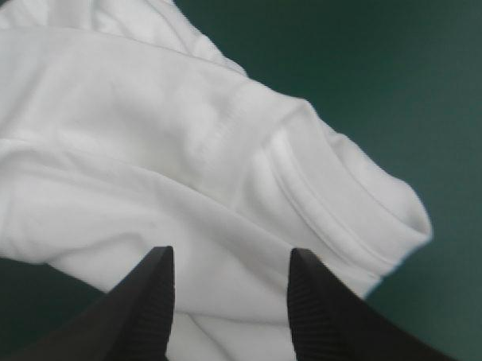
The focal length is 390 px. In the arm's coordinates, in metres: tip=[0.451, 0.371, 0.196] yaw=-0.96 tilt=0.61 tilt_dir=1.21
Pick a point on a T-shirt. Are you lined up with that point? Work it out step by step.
T-shirt: pixel (131, 159)
Spot straight below the gripper: (278, 259)
Offset right in the image ≈ -0.077 m
Offset up in the image ≈ 0.048 m
Image right, in the arm's axes = (cos(yaw), sin(yaw)) = (cos(-0.96), sin(-0.96)) = (0.574, -0.819)
Image up, in the arm's axes = (-sin(yaw), cos(yaw)) = (0.819, 0.574)
Move = offset right · image right + offset up · image up = -0.077 · (0.574, -0.819) + 0.048 · (0.819, 0.574) = (-0.005, 0.091) m
New position = tip + move = (0.451, 0.371) + (-0.005, 0.091) = (0.446, 0.462) m
Length of the move = √((-0.005)² + 0.091²) = 0.091 m
Lined up (within 0.02 m)? 0.091 ≥ 0.02, so no
